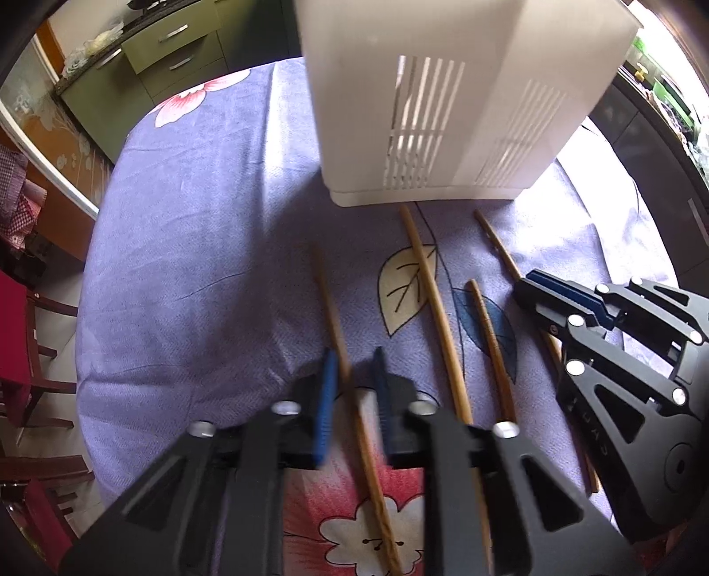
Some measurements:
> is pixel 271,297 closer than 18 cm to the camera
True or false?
True
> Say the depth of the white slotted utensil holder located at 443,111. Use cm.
~8.8 cm
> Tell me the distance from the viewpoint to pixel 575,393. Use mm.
~69 mm
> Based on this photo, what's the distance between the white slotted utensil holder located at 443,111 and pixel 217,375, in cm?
~16.3 cm
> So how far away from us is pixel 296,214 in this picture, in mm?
~154 mm
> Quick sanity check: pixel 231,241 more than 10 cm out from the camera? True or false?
True
